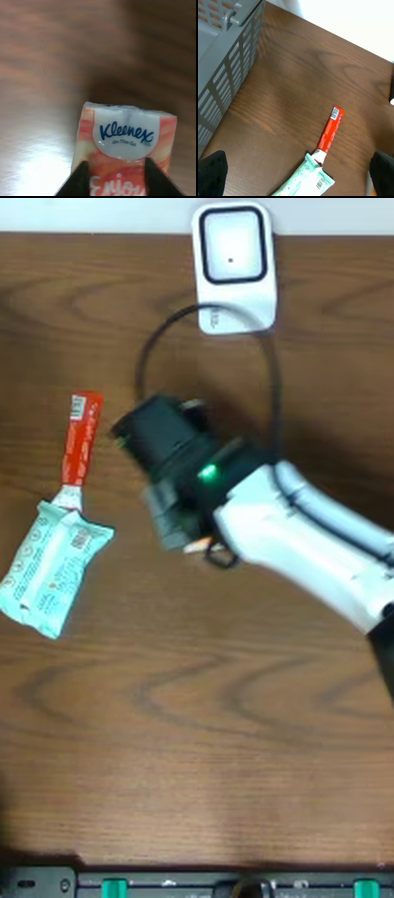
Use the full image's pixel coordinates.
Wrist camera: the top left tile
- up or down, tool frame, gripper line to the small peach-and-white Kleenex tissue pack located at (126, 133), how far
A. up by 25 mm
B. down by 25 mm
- A. up by 25 mm
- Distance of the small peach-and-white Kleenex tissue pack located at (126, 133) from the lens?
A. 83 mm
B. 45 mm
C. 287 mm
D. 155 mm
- A. 83 mm
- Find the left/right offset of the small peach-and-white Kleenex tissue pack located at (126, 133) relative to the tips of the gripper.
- Right by 6 mm.
